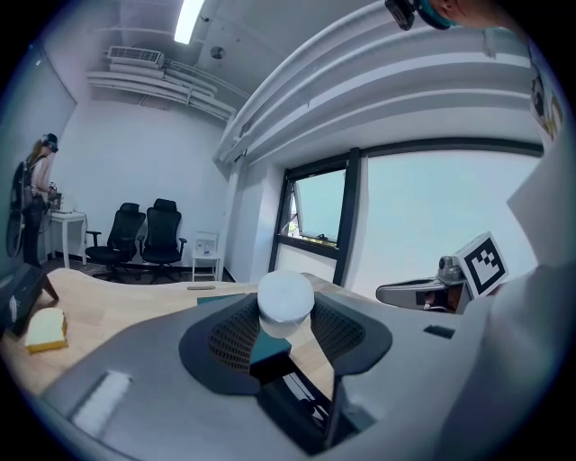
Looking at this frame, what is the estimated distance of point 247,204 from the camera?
1906 mm

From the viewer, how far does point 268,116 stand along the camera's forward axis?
103.2cm

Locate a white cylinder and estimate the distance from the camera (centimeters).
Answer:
(285, 301), 9.0 centimeters

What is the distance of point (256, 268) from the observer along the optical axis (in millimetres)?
1621

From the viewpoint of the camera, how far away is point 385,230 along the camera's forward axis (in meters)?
0.890

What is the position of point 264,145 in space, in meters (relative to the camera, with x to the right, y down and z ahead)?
(-0.304, -1.086, 1.597)

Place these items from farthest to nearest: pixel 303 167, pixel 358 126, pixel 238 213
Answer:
1. pixel 238 213
2. pixel 303 167
3. pixel 358 126

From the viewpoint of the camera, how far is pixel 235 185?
195.9 cm

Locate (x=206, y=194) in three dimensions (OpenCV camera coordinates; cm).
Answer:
(-140.7, -60.2, 212.2)

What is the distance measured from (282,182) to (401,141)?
137.4 centimetres

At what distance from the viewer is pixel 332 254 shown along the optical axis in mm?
1115

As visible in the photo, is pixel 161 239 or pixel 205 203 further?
pixel 205 203

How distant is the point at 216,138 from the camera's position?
2068 mm

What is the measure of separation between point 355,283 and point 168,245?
244.3cm

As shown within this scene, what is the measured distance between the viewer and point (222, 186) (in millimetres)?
2299

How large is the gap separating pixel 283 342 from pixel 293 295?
23.5 centimetres

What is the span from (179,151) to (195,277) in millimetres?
2098

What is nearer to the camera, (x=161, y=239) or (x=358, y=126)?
(x=358, y=126)
